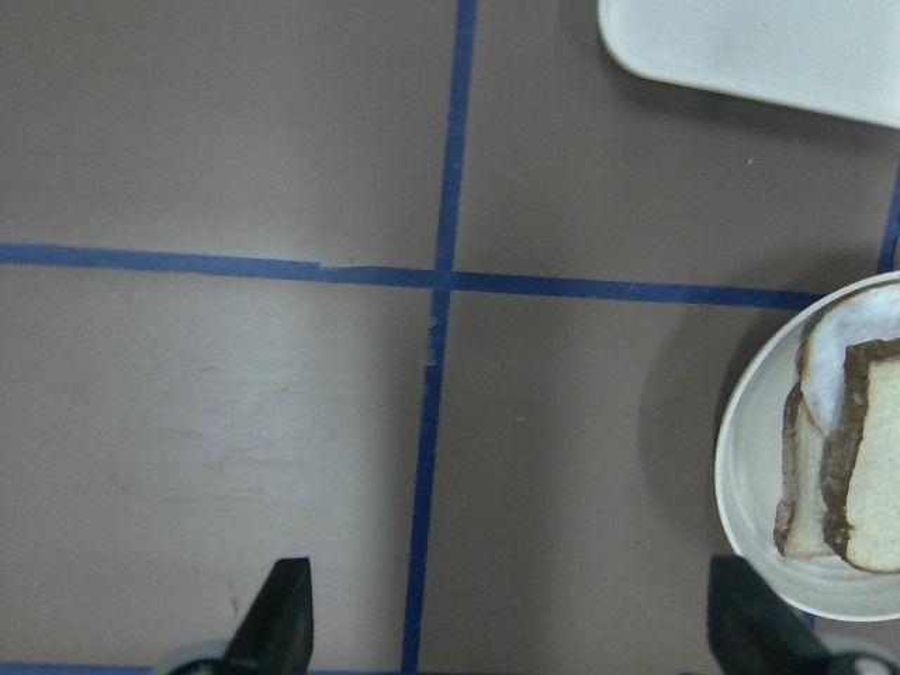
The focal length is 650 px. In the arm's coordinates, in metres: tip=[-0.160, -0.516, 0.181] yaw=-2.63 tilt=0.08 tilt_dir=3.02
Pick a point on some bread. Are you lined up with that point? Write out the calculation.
Bread: pixel (861, 491)
Going straight down, the gripper lands at: (455, 388)
Error right in the picture ≈ 0.207 m
Error up in the picture ≈ -0.053 m
Picture right, in the arm's axes = (cos(yaw), sin(yaw)) = (cos(-2.63), sin(-2.63)) = (-0.872, -0.490)
Picture up, in the arm's axes = (-sin(yaw), cos(yaw)) = (0.490, -0.872)
Move = error right × picture right + error up × picture up = 0.207 × (-0.872, -0.490) + (-0.053) × (0.490, -0.872) = (-0.206, -0.055) m
Goal = tip + move = (-0.160, -0.516) + (-0.206, -0.055) = (-0.366, -0.571) m
Length of the move = √((-0.206)² + (-0.055)²) = 0.213 m
Lined up (within 0.02 m)? 0.213 ≥ 0.02, so no
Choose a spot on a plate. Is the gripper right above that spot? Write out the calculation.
Plate: pixel (823, 587)
Going straight down, the gripper lands at: (455, 388)
Error right in the picture ≈ 0.209 m
Error up in the picture ≈ -0.123 m
Picture right, in the arm's axes = (cos(yaw), sin(yaw)) = (cos(-2.63), sin(-2.63)) = (-0.872, -0.490)
Picture up, in the arm's axes = (-sin(yaw), cos(yaw)) = (0.490, -0.872)
Move = error right × picture right + error up × picture up = 0.209 × (-0.872, -0.490) + (-0.123) × (0.490, -0.872) = (-0.243, 0.005) m
Goal = tip + move = (-0.160, -0.516) + (-0.243, 0.005) = (-0.403, -0.511) m
Length of the move = √((-0.243)² + 0.005²) = 0.243 m
Lined up (within 0.02 m)? 0.243 ≥ 0.02, so no
